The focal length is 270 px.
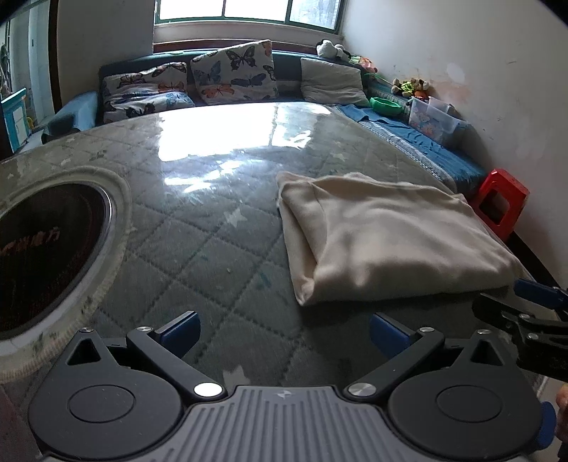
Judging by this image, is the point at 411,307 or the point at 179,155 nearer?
the point at 411,307

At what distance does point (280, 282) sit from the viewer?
0.20 m

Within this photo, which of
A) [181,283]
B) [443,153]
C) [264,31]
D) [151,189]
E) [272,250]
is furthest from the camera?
[264,31]

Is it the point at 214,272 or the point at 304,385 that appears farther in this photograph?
the point at 214,272

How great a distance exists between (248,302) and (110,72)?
6.458 ft

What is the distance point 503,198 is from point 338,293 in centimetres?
170.3

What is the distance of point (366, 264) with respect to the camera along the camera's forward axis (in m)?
0.18

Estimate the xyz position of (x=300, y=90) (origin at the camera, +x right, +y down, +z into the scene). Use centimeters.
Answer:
(13.4, -129.0, 183.4)

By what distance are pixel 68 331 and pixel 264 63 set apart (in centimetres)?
199.0

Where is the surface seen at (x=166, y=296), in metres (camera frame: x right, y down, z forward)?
(-0.085, 0.033, 0.174)

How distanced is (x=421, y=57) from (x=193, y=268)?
7.919ft

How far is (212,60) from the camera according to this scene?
1401 mm

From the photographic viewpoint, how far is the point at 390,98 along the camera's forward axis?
5.969 feet

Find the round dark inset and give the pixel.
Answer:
[43, 256]

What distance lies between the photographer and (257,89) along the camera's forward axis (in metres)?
1.62

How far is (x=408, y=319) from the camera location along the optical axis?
0.19 meters

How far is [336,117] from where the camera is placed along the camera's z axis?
1.720 ft

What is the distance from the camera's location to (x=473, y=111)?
132.3cm
